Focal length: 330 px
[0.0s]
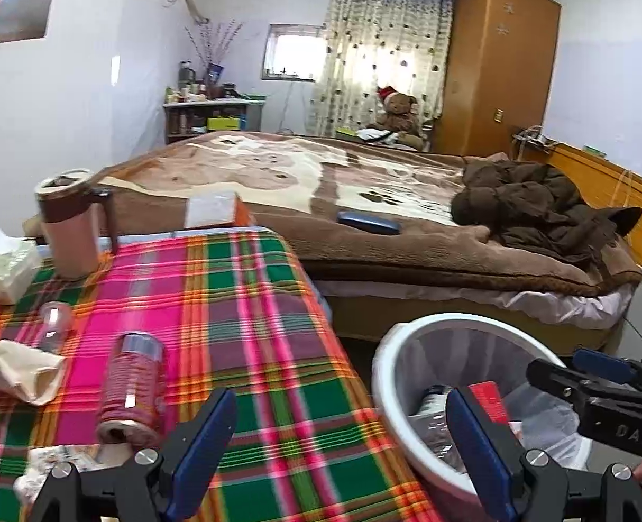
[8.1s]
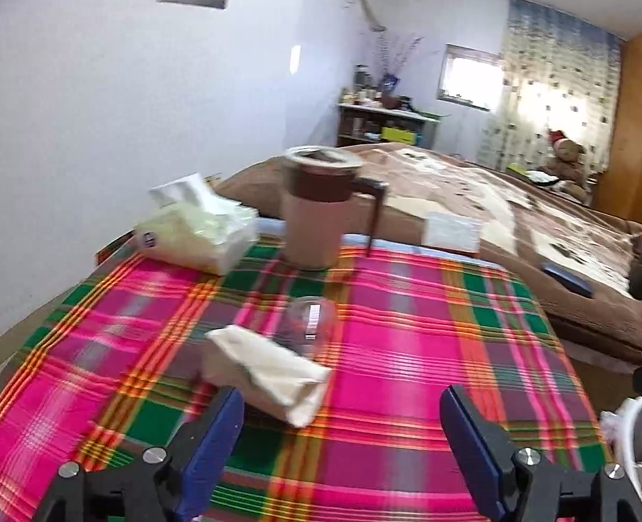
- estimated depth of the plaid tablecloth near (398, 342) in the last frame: 290 millimeters
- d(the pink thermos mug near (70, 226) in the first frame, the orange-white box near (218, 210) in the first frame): 250 millimeters
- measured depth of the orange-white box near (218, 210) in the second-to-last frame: 520 millimeters
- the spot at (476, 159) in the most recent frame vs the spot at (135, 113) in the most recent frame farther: the spot at (476, 159) in the most recent frame
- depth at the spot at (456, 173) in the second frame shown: 1374 millimeters
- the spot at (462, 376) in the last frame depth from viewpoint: 254 millimeters
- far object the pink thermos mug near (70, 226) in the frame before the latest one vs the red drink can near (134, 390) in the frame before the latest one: the pink thermos mug
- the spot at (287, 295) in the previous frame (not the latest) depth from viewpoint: 367 millimeters
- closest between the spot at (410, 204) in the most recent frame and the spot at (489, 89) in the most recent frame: the spot at (410, 204) in the most recent frame
